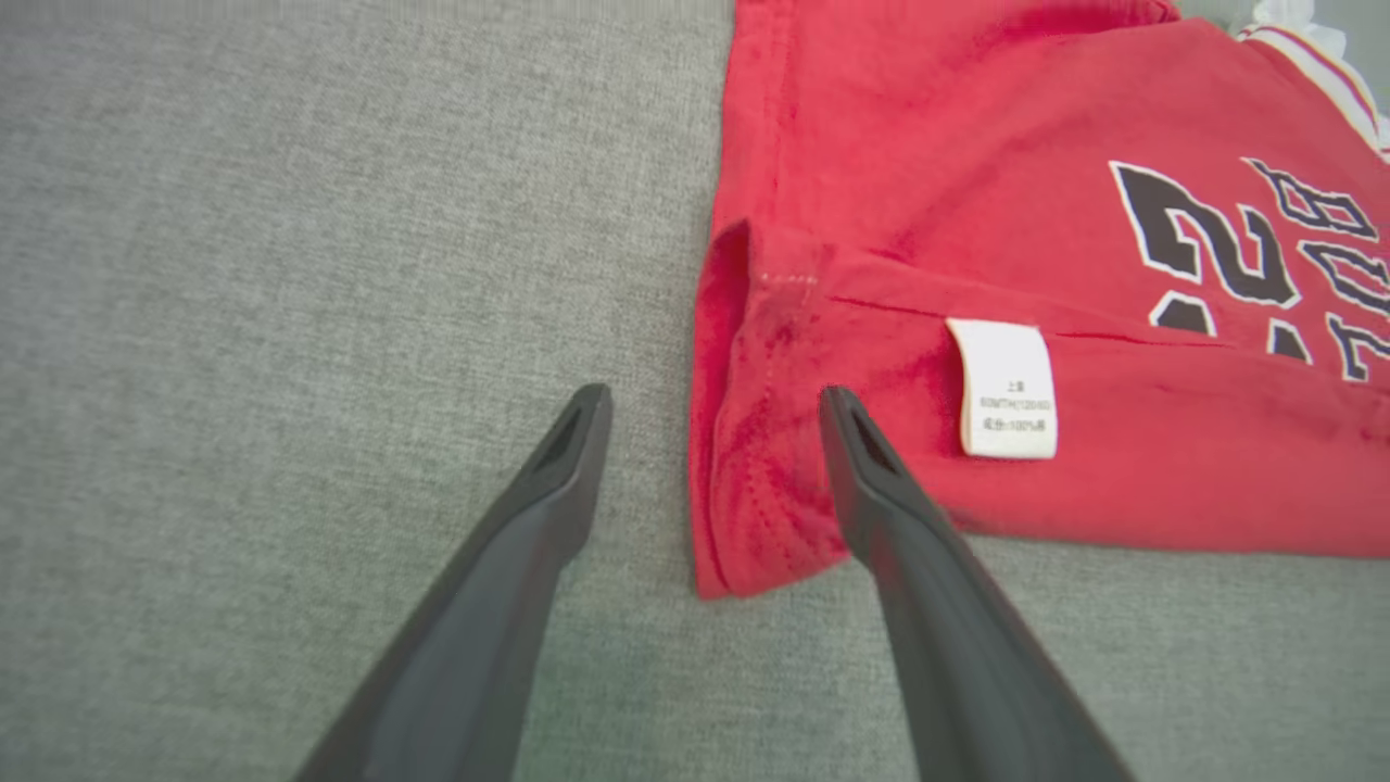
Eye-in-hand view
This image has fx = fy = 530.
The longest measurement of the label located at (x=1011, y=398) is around thirty-three millimetres.
